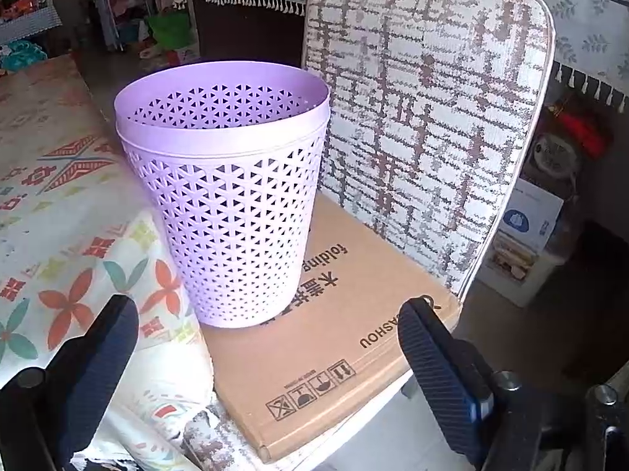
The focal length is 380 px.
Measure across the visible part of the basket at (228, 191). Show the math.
Physical size ≈ 31.6 cm
Edges: (218, 61), (243, 327)
Size in the image = √((243 - 218)² + (327 - 61)²) = 267 px
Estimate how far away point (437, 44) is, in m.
0.426
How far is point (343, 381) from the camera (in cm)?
36.6
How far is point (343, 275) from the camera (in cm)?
49.0
